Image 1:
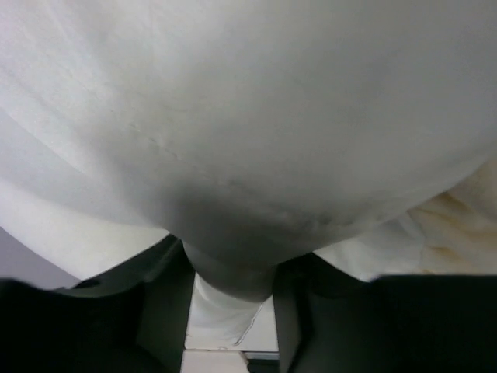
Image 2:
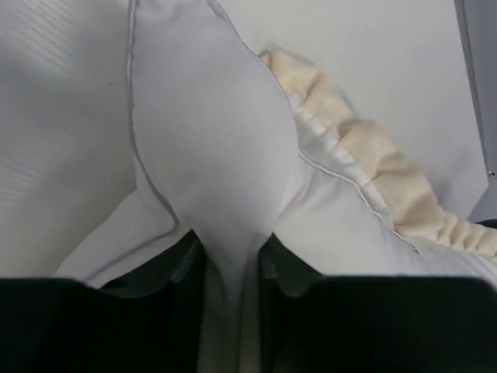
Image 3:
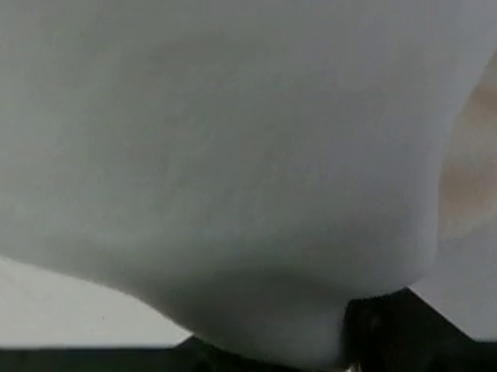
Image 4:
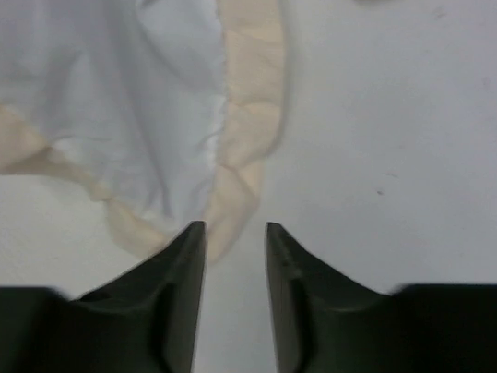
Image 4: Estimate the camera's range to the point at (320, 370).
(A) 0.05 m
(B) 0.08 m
(B)

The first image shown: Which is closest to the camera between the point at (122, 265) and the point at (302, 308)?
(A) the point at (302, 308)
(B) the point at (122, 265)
(A)

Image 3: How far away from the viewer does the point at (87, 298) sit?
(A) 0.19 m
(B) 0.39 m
(A)

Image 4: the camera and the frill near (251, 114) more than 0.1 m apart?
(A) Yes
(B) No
(A)

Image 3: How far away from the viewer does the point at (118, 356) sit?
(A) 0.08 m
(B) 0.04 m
(B)

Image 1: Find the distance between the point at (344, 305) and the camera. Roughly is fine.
0.04 m

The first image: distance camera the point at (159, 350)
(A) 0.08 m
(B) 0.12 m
(A)

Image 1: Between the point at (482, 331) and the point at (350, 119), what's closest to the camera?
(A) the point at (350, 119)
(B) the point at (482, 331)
(B)

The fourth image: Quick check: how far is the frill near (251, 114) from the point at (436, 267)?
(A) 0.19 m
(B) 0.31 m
(A)

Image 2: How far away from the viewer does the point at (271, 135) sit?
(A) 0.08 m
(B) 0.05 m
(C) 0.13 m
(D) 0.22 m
(C)

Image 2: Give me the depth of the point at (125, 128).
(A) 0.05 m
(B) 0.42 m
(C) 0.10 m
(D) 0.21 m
(D)

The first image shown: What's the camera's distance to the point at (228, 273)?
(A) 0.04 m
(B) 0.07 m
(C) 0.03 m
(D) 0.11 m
(D)

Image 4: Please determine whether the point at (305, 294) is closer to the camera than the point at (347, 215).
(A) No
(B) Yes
(B)

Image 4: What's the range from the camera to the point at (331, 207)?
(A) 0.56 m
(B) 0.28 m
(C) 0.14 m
(B)

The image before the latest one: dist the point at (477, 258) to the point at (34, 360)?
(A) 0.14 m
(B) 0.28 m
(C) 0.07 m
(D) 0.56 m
(A)

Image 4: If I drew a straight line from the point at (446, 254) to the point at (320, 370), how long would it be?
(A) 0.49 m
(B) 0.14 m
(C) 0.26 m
(C)

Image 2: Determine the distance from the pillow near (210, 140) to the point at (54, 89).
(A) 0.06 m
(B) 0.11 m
(B)

